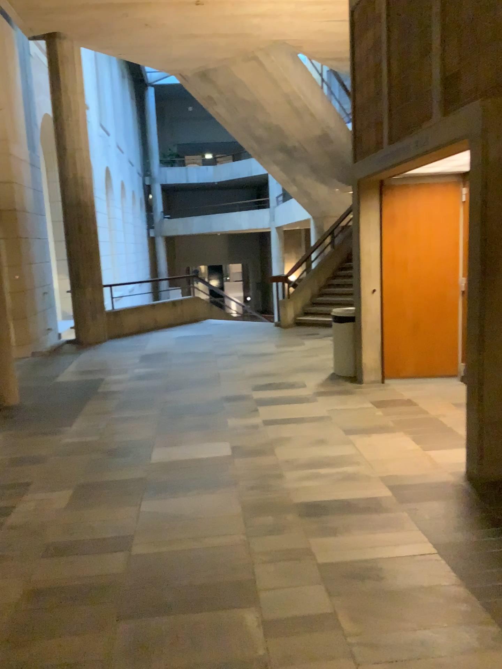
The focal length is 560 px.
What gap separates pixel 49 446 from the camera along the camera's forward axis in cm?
437

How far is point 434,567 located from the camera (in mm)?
2580

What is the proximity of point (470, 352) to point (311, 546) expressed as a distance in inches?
60.3

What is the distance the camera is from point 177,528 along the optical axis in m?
3.03

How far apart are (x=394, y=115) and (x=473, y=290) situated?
2.31 metres

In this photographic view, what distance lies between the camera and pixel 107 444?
4383 millimetres

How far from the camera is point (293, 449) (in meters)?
4.11

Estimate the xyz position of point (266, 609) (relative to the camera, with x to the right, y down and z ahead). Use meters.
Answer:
(0.07, 1.19, 2.35)

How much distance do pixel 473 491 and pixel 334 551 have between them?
1090 millimetres

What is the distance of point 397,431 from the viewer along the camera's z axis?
4.40 metres

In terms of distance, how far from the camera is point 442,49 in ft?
13.9

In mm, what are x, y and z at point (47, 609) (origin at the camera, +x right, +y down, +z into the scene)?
(-871, 1210, 2398)

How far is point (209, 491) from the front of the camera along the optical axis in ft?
11.4

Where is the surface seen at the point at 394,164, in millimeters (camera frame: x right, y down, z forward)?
(1169, -1311, 4504)

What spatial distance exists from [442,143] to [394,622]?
2.85 metres

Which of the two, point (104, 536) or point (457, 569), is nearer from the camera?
point (457, 569)

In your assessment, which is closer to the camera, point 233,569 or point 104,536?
point 233,569

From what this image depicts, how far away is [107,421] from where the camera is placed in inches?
196

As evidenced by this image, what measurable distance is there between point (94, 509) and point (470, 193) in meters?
2.88

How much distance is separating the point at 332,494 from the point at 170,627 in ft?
4.58
